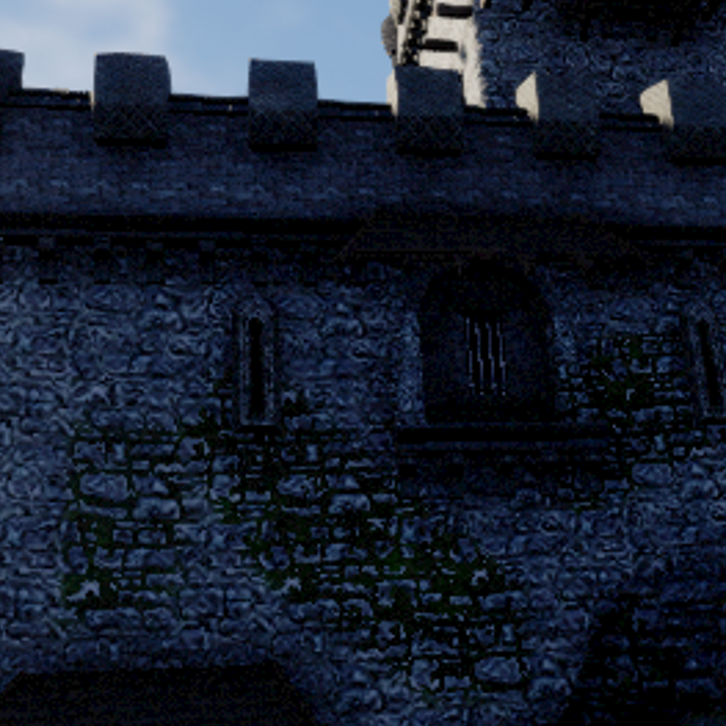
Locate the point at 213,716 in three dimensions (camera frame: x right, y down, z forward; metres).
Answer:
(-2.47, 5.92, 14.43)

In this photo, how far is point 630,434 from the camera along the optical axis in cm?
1758

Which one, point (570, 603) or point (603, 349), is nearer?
point (570, 603)

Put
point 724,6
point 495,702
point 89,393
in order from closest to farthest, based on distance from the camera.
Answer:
point 495,702
point 89,393
point 724,6

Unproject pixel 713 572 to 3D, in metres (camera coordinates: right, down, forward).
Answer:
(6.84, 4.12, 16.74)

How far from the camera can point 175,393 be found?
1683cm

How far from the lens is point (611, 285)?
61.4ft

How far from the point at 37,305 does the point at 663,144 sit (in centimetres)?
1357

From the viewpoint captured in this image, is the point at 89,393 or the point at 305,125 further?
the point at 305,125

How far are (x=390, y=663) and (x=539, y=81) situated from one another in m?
12.4

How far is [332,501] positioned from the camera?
16.4 meters

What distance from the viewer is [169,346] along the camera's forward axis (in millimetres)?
17137

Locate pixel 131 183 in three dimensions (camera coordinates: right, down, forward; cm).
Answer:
(-453, -346, 1781)

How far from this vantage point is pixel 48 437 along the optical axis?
1627 centimetres

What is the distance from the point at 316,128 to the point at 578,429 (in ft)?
26.2

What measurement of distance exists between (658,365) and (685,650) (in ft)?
18.9

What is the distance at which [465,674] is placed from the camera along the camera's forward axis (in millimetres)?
15604

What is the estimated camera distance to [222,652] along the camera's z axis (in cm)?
1529

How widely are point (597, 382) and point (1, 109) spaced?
513 inches

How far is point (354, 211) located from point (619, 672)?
10.3 m

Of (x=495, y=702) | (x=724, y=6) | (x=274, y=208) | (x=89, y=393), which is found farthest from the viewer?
(x=724, y=6)

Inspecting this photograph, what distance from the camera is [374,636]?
15665 millimetres

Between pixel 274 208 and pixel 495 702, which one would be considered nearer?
pixel 495 702
